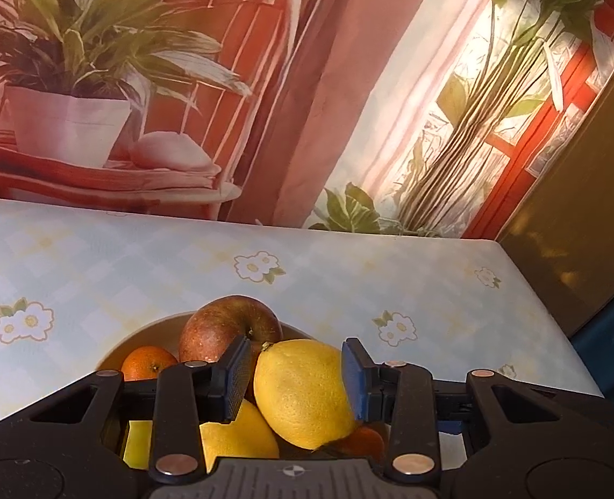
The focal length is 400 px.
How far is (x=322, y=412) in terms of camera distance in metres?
0.181

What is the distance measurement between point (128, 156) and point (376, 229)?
37.3 centimetres

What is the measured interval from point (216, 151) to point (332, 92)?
0.143 m

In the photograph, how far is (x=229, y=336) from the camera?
21.5cm

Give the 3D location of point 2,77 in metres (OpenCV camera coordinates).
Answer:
(-0.298, -0.171, 0.285)

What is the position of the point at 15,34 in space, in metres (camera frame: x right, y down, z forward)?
(-0.269, -0.202, 0.260)

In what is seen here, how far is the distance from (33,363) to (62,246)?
0.109 metres

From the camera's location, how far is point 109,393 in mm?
80

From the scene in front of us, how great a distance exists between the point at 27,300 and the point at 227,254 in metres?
0.175

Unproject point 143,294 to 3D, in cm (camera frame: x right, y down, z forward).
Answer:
(-12.3, 3.4, 28.4)

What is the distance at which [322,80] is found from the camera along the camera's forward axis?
0.407 metres

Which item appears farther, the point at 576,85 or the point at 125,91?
the point at 576,85

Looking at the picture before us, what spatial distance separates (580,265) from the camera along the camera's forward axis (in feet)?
2.183

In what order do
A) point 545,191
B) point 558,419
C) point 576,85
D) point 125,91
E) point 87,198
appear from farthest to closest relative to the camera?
point 545,191 → point 576,85 → point 87,198 → point 125,91 → point 558,419

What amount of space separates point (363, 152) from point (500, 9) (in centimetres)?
26.1

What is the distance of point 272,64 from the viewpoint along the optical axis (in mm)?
372

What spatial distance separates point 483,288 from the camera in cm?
46.2

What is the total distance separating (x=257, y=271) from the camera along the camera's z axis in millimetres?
348

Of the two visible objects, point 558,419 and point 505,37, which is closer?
point 558,419

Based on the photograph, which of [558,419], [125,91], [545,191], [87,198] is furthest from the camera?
[545,191]

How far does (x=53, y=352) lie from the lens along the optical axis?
0.220m

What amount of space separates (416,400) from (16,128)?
1.449 feet
